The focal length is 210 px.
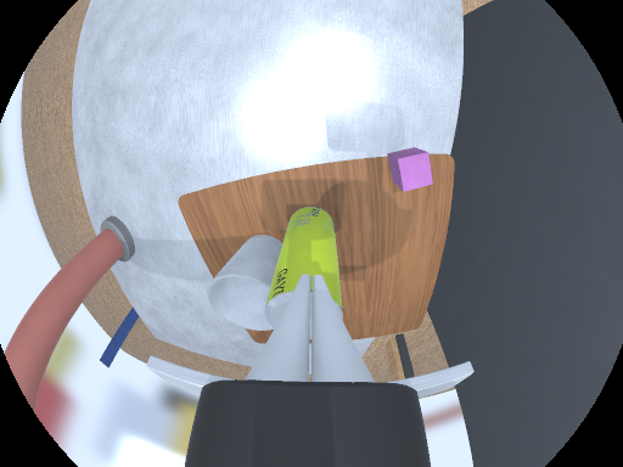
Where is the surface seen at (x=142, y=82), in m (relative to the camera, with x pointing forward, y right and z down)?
(0.145, -0.213, -0.192)

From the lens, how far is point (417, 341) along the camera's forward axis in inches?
63.54

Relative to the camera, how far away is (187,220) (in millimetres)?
245

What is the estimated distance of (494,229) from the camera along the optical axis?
41.3cm

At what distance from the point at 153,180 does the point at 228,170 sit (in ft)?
0.396

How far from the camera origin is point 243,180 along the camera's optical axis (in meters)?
0.216

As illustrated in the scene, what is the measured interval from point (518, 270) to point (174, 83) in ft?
2.383

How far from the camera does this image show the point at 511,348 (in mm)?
267

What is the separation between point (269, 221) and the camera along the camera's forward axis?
24.2cm

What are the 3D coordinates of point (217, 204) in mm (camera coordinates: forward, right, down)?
(232, -116, -35)

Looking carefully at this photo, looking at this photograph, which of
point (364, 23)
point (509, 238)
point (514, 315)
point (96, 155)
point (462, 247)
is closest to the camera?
point (364, 23)

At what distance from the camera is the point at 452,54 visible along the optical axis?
0.125 meters

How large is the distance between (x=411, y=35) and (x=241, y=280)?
0.350 meters

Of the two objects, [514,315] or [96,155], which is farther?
[514,315]

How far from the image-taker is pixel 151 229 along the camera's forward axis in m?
0.256

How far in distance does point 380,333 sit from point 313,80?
420 mm

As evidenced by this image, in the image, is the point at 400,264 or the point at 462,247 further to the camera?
the point at 462,247
